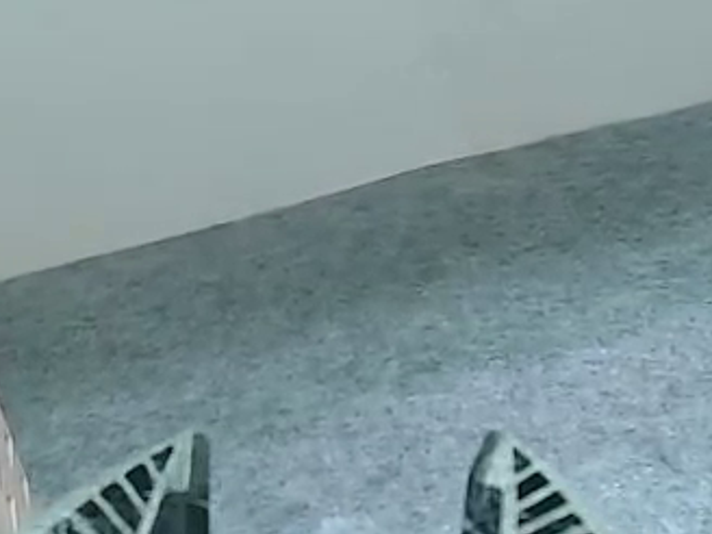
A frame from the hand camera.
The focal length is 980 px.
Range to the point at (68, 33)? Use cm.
43.2 cm
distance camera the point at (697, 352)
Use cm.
37.2 cm
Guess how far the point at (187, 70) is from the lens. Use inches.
18.0 in
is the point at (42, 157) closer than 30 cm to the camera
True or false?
False
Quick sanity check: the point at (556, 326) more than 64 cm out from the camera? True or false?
False
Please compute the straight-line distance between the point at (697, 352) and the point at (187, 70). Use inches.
10.0 in
